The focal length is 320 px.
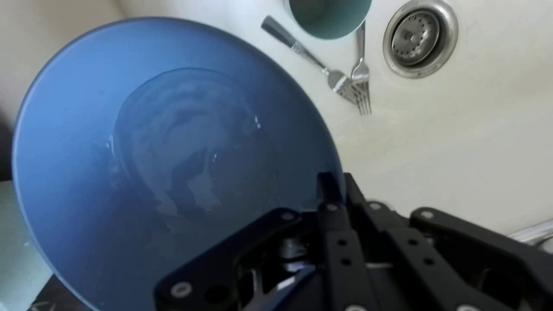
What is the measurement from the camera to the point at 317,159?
0.574 ft

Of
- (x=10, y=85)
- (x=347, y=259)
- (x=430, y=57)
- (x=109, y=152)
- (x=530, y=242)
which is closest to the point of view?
(x=347, y=259)

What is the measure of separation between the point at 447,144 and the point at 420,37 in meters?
0.173

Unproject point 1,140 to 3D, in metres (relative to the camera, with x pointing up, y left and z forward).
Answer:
(0.014, 0.236, 0.270)

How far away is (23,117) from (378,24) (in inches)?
16.97

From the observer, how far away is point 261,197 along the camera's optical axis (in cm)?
21.4

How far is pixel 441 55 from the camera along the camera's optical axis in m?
0.476

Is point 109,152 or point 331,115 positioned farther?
point 331,115

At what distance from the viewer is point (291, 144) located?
0.189 meters

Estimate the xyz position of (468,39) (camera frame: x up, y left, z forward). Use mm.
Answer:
(173, -280, 467)

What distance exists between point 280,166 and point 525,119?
1.664 ft

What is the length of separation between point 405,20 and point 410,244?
44.7 cm

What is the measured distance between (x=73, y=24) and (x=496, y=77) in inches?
21.78

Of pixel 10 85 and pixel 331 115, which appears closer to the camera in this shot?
pixel 10 85

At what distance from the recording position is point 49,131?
0.170 metres

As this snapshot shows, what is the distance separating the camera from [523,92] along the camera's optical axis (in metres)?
0.499

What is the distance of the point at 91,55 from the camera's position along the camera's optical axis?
0.154m

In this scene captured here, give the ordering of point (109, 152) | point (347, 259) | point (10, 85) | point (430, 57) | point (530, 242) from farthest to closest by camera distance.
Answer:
point (430, 57) → point (530, 242) → point (10, 85) → point (109, 152) → point (347, 259)

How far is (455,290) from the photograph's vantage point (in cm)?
7.5

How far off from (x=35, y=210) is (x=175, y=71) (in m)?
0.106

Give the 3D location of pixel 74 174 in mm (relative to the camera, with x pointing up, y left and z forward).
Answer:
(-10, 121, 189)

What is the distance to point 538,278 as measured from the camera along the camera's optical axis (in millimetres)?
90

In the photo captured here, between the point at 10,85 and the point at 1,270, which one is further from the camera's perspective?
the point at 10,85
